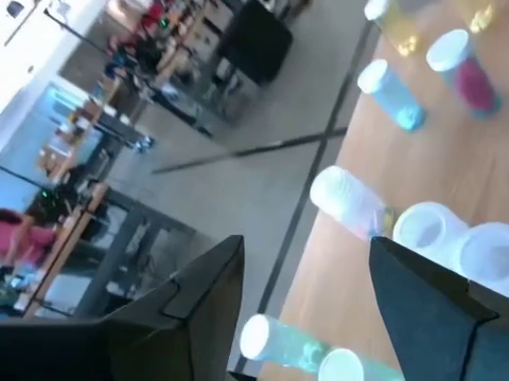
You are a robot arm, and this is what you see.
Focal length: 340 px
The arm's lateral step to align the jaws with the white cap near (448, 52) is 9.2 centimeters to the right.
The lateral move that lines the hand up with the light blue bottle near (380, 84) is 6.1 centimeters to the right.
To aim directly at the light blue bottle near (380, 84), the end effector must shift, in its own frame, up.
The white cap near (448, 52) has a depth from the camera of 21.2 centimeters.
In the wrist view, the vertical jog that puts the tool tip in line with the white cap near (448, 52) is 6.6 centimeters up.
